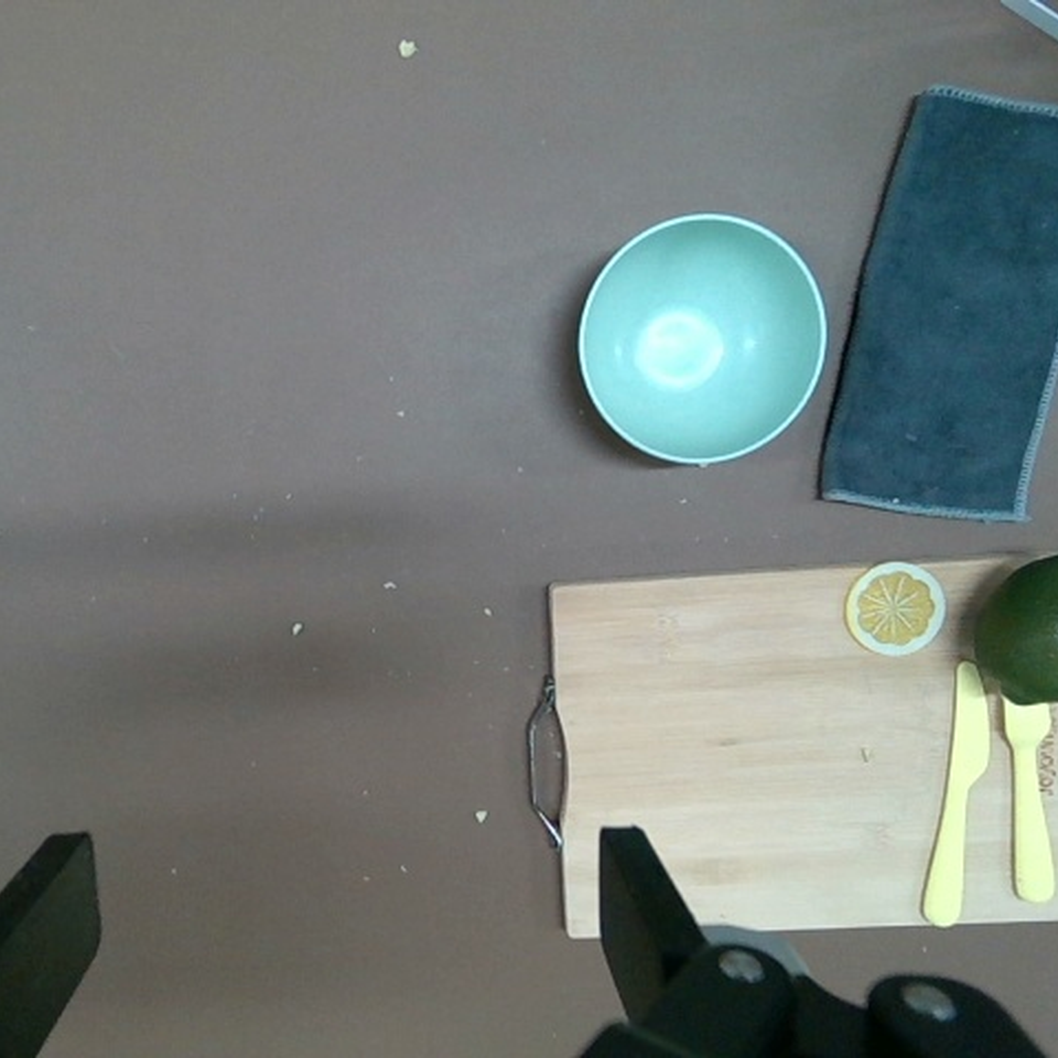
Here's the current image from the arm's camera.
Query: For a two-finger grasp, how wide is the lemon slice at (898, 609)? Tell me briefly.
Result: I'd put it at 0.06 meters.
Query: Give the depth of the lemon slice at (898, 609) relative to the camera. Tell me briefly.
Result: Close to 0.51 meters.
